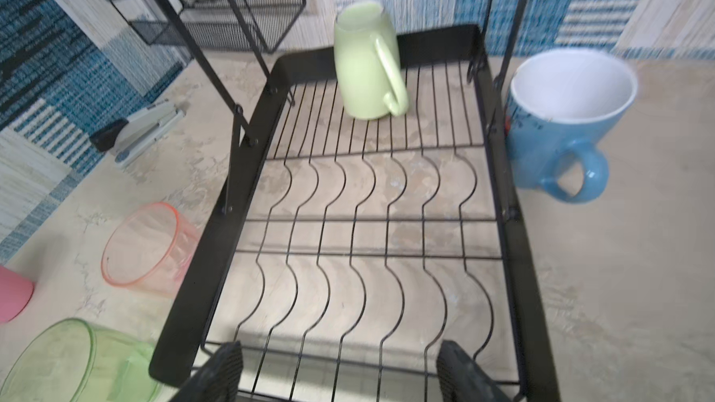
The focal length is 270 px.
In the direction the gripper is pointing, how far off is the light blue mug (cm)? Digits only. 15.0
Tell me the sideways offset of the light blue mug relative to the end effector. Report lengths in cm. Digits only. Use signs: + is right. 17.0
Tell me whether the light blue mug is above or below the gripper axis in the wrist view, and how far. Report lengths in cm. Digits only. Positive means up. 4.6
